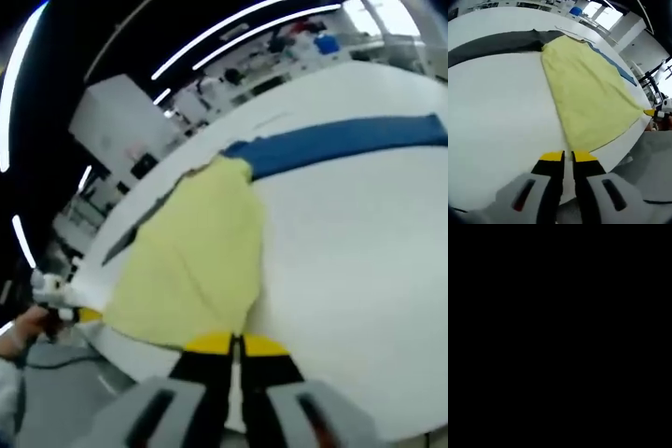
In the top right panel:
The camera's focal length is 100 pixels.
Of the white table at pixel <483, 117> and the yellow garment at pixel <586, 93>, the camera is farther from the yellow garment.
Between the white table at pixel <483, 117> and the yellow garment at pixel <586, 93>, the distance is 7.9 inches.
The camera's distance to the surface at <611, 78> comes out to 12.2 inches.
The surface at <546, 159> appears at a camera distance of 3.6 inches.
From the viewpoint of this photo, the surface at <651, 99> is 53.4 inches away.
